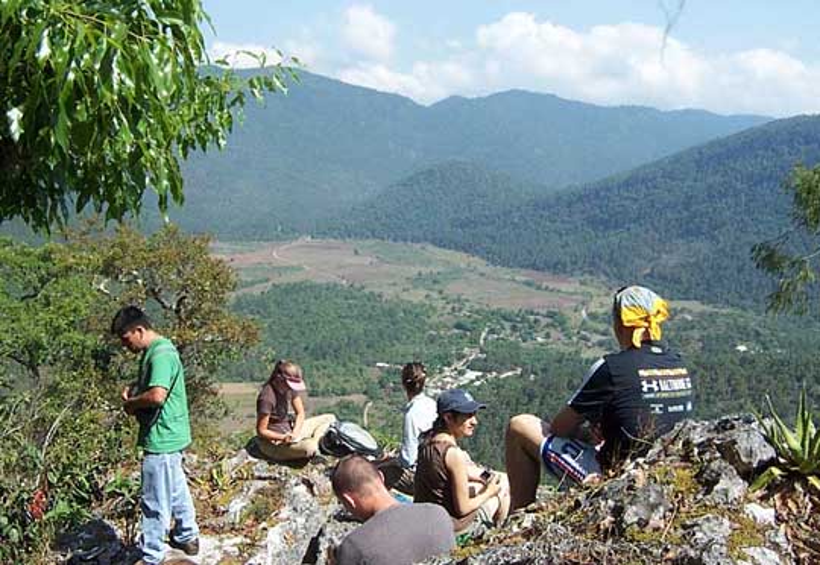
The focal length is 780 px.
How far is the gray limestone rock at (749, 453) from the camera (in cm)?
304.5
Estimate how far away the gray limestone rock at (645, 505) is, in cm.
277.9
